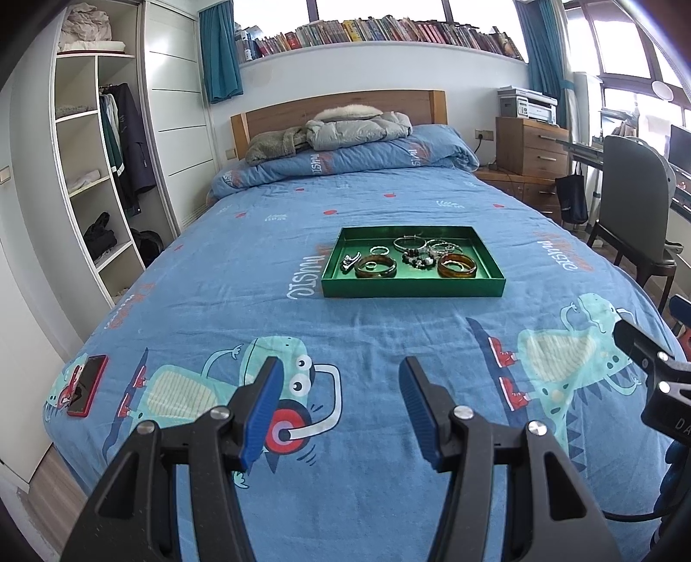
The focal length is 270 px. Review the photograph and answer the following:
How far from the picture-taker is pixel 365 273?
0.460 metres

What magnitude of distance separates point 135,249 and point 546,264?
1.658 m

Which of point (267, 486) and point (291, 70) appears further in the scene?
point (291, 70)

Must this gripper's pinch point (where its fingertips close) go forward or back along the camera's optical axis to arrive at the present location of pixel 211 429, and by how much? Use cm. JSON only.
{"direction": "back", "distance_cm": 6.3}

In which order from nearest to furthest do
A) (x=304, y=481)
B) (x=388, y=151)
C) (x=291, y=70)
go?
(x=304, y=481)
(x=388, y=151)
(x=291, y=70)

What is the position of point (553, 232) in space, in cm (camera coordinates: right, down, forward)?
(60.5, -16.7, 56.6)

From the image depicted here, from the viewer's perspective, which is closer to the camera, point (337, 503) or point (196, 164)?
point (337, 503)

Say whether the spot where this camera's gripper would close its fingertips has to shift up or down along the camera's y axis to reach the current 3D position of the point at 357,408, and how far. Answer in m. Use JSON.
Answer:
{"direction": "down", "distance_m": 0.098}

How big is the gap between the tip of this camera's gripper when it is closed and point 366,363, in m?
0.207

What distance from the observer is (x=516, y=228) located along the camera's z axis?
23.23 inches

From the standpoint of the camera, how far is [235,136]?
1.636 meters

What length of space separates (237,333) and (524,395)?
1.372ft

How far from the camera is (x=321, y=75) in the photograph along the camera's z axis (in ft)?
4.713

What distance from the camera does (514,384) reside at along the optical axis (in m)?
0.259

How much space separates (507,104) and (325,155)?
4.872ft

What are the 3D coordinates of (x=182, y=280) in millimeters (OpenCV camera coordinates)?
(-403, -26, 584)

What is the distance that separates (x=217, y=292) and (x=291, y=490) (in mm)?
412

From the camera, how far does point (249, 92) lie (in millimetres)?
1489

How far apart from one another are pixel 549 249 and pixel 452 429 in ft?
2.101

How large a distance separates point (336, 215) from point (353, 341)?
51.4 centimetres

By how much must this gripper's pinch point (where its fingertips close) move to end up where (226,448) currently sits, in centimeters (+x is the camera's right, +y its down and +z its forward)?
(-3.5, 1.3, -6.6)

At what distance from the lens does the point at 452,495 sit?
0.152 feet

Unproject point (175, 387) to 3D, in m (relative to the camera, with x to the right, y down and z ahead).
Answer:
(-0.248, 0.144, 0.321)

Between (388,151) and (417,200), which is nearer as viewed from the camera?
(417,200)

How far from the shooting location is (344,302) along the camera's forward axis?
426 mm

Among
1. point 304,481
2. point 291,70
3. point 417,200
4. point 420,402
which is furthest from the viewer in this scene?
point 291,70

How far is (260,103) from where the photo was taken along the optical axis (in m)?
1.545
